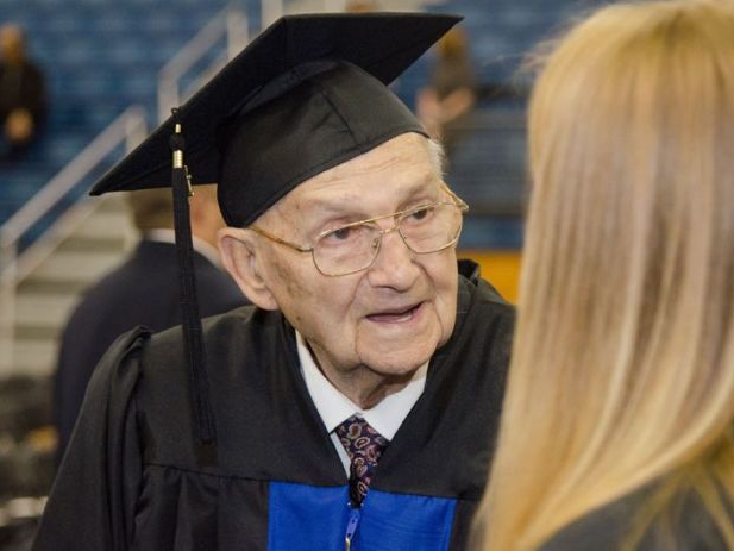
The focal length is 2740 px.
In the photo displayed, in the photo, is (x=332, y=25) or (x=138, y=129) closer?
(x=332, y=25)

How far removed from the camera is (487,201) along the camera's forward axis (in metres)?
18.1

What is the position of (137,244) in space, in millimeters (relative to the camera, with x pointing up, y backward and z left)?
(86, -7655, 642)

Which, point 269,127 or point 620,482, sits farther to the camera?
point 269,127

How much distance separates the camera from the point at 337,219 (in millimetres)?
4512

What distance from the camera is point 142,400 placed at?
4.71 meters

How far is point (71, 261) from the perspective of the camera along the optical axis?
21.4 metres

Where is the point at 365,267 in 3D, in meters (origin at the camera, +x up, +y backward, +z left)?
(0.01, -4.47, 0.00)

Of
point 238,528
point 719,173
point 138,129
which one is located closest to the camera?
point 719,173

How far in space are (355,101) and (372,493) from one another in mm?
712

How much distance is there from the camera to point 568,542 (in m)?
2.51

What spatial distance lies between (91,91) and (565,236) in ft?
69.7

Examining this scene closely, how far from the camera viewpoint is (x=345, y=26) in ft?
15.3

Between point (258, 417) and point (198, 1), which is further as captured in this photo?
point (198, 1)

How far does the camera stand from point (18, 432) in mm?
15132

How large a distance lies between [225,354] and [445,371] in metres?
0.47

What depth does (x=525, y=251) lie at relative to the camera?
2.82 m

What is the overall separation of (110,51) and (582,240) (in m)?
21.8

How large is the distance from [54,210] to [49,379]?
4.65 metres

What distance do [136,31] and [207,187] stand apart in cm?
1712

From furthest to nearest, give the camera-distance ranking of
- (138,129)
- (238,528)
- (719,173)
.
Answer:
(138,129) > (238,528) > (719,173)

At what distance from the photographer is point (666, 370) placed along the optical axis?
2.59 metres

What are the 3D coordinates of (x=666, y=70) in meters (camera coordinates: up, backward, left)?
(0.19, -2.60, -0.28)
